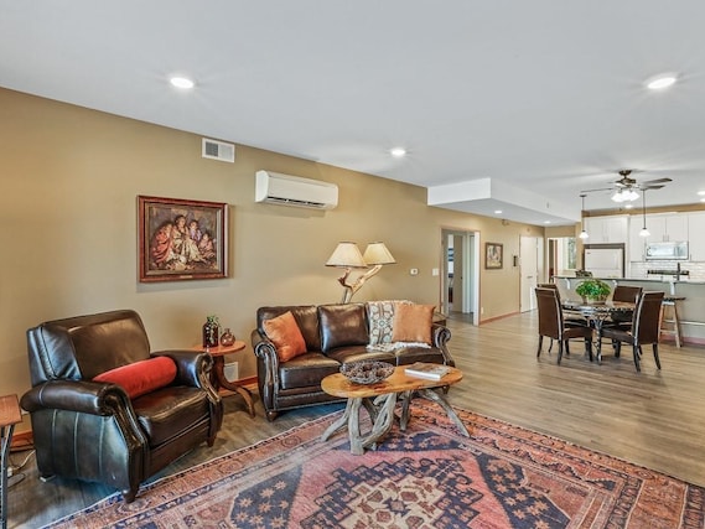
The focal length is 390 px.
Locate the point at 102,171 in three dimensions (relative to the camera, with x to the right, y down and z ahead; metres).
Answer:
(-2.05, -0.76, 3.19)

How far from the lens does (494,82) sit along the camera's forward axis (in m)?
2.61

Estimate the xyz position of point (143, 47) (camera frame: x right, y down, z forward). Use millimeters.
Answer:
(-1191, -1232, 2220)

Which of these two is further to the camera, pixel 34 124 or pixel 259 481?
pixel 34 124

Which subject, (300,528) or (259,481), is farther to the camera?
(259,481)

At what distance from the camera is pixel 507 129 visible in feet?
11.6

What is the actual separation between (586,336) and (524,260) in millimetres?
4487

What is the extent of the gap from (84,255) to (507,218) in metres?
7.47

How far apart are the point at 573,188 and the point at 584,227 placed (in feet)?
11.1

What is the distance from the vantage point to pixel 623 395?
12.6ft

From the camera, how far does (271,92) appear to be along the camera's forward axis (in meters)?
2.81

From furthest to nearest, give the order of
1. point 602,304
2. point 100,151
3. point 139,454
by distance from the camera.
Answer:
point 602,304, point 100,151, point 139,454

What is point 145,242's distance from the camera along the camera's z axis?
3410mm

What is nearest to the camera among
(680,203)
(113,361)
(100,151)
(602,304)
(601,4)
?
(601,4)

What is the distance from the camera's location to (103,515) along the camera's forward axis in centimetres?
207

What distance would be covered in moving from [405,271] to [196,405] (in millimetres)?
4002

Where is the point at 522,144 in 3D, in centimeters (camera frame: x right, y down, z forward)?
(172, -122, 396)

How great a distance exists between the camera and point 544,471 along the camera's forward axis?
8.03 ft

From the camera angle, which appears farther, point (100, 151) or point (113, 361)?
point (100, 151)

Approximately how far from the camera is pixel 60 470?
2.32 metres

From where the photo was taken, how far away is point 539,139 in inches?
150

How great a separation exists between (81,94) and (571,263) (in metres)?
10.7

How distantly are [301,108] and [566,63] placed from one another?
186cm
